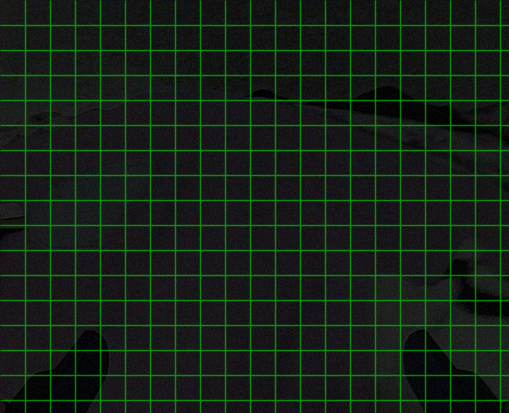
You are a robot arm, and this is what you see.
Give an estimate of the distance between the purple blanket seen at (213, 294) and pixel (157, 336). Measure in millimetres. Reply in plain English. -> A straight line from the purple blanket seen at (213, 294) to pixel (157, 336) would be 52 millimeters long.
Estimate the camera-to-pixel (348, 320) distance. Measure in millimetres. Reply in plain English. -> The camera sees pixel (348, 320) at a depth of 230 millimeters.
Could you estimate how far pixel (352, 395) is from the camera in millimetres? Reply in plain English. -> From where the picture was taken, pixel (352, 395) is about 180 millimeters away.
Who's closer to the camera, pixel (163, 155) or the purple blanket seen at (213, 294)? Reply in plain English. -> Looking at pixel (163, 155) and the purple blanket seen at (213, 294), what sits nearer the lens is the purple blanket seen at (213, 294).
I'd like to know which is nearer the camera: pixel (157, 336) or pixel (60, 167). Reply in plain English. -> Between pixel (157, 336) and pixel (60, 167), the one more in the foreground is pixel (157, 336).
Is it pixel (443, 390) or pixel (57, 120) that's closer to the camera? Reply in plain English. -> Of pixel (57, 120) and pixel (443, 390), the one nearer the lens is pixel (443, 390).
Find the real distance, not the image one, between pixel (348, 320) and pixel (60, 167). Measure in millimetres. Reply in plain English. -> The distance from pixel (348, 320) to pixel (60, 167) is 410 millimeters.
